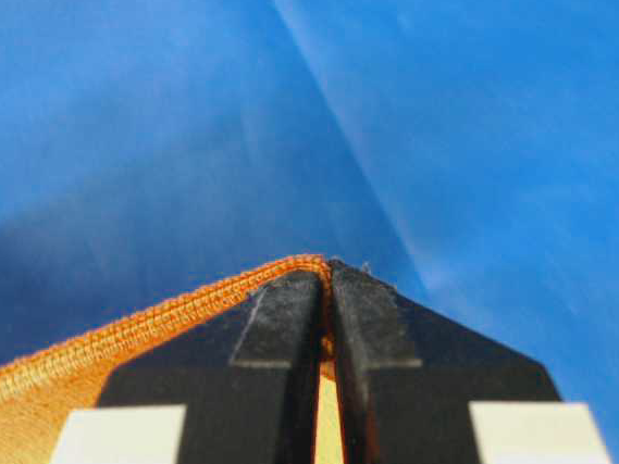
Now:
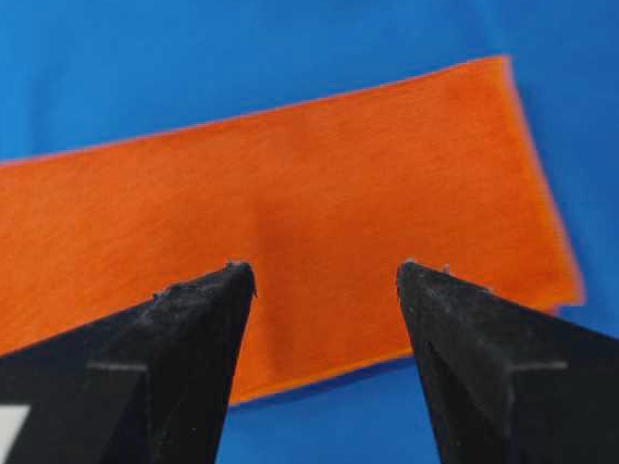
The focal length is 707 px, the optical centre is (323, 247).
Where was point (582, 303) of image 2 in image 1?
hidden
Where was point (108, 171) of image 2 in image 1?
out of view
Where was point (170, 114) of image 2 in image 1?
out of view
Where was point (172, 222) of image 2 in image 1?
out of view
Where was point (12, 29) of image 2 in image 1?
out of view
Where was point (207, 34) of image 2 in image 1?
out of view
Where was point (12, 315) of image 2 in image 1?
out of view
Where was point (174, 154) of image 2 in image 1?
out of view
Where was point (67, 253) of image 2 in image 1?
out of view
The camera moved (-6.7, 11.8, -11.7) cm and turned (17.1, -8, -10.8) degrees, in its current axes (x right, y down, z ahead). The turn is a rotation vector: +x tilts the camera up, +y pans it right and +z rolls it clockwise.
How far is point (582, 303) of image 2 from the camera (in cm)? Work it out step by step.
In image 1: hidden, so can't triangulate
Depth ~ 32.0 cm
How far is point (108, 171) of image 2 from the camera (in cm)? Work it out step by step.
In image 1: out of view, so can't triangulate
Depth ~ 35.3 cm
